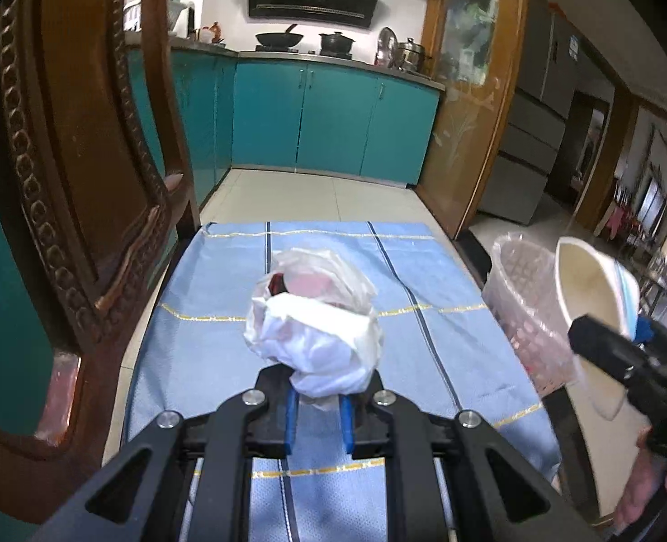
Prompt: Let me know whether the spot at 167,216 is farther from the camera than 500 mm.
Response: no

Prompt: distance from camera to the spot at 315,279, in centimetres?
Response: Depth: 10.7 cm.

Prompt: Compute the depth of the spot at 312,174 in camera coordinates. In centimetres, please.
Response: 175.9 cm or so.

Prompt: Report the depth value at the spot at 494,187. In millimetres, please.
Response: Approximately 1671 mm.

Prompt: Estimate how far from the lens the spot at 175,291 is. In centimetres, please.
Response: Maybe 27.1 cm.

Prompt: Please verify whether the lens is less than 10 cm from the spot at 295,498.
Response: no

